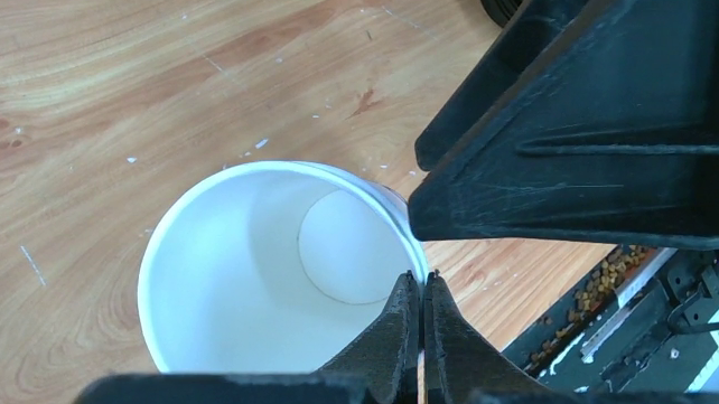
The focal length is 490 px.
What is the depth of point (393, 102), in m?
0.33
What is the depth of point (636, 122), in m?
0.12
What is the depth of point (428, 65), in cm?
34.6
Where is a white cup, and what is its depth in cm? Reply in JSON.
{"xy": [281, 250], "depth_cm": 18.6}
